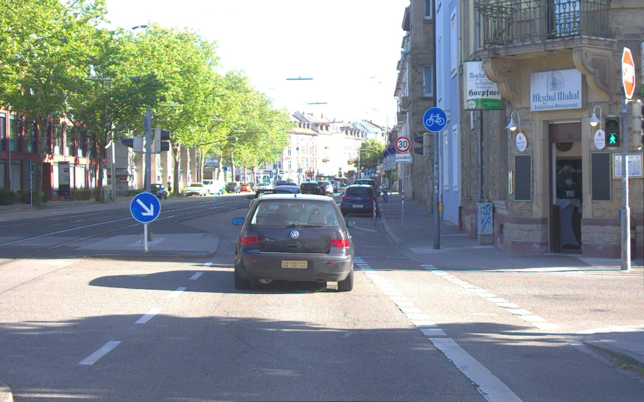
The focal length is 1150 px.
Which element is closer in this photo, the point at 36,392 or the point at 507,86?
the point at 36,392

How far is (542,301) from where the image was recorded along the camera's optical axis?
15.7 metres

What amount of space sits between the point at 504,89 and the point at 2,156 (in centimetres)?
5789

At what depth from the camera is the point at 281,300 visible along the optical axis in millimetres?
15195

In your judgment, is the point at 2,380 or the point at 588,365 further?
the point at 588,365

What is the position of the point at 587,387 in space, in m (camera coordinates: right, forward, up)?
(2.08, 8.94, -1.47)

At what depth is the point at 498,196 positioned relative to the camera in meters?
30.8

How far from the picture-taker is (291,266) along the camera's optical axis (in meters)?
15.4

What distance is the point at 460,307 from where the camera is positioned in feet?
48.4

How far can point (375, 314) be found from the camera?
1381 cm

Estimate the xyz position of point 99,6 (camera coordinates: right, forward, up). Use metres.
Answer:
(-13.55, 70.48, 11.60)

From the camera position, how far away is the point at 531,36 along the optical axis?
24.3 metres

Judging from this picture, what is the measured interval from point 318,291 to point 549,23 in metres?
10.2

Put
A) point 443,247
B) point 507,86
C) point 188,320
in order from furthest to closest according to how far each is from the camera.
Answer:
point 443,247, point 507,86, point 188,320

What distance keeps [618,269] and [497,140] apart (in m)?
9.94

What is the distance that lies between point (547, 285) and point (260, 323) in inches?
264

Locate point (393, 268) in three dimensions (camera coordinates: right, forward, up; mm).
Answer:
(1402, 21793, -1355)

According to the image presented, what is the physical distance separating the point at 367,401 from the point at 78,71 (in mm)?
62800

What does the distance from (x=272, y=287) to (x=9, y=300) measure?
3489 mm

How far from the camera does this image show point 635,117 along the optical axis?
20.7 metres

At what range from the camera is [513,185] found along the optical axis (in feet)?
91.2

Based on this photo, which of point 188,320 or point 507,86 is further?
point 507,86

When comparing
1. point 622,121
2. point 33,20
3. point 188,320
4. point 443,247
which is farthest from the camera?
point 33,20
